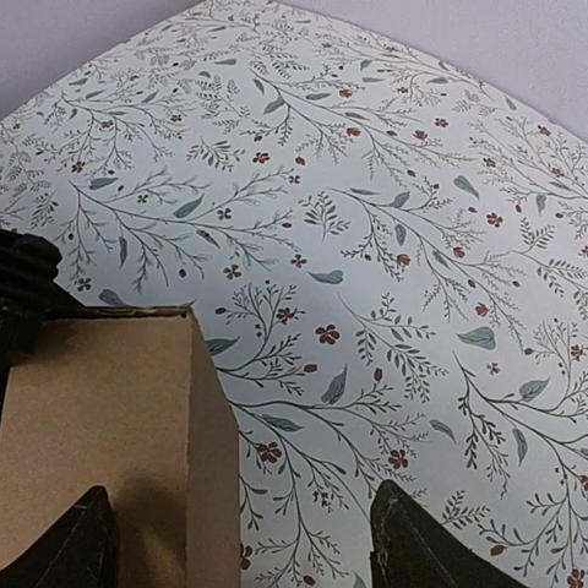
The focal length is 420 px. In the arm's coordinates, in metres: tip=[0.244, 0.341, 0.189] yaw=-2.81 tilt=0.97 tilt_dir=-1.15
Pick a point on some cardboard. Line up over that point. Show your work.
Cardboard: pixel (118, 407)
Going straight down, the gripper lands at: (277, 510)
Error right in the picture ≈ -0.032 m
Error up in the picture ≈ 0.026 m
Picture right, in the arm's axes = (cos(yaw), sin(yaw)) = (cos(-2.81), sin(-2.81)) = (-0.946, -0.326)
Picture up, in the arm's axes = (-sin(yaw), cos(yaw)) = (0.326, -0.946)
Move = error right * picture right + error up * picture up = -0.032 * (-0.946, -0.326) + 0.026 * (0.326, -0.946) = (0.039, -0.014) m
New position = tip + move = (0.244, 0.341) + (0.039, -0.014) = (0.283, 0.327) m
Distance to move = sqrt(0.039^2 + (-0.014)^2) = 0.041 m
Already lined up (within 0.02 m)? 0.041 >= 0.02, so no
